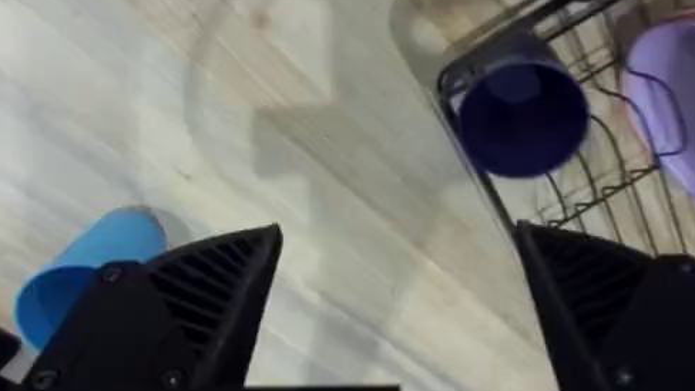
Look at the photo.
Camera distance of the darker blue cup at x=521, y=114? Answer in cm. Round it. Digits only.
38
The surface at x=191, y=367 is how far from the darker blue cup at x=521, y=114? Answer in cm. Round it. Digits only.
31
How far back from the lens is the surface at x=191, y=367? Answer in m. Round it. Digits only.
0.13
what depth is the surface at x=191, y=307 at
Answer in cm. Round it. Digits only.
16
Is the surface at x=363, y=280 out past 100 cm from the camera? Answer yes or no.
no
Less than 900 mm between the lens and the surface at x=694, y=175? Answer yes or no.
yes
